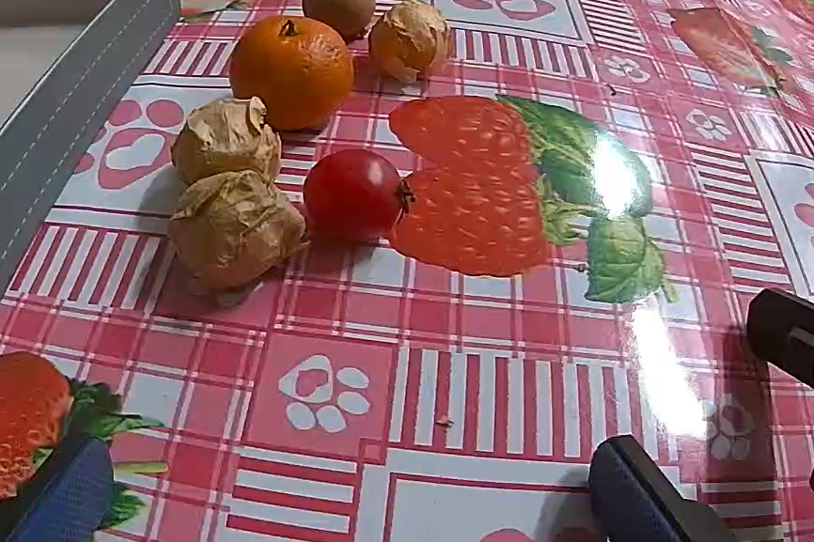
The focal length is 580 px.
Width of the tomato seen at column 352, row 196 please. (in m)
About 0.025 m
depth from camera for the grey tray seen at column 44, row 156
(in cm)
About 14.6 cm
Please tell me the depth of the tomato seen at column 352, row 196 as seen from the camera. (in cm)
About 13.6 cm
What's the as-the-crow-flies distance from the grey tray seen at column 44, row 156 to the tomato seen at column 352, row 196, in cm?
About 8.9 cm
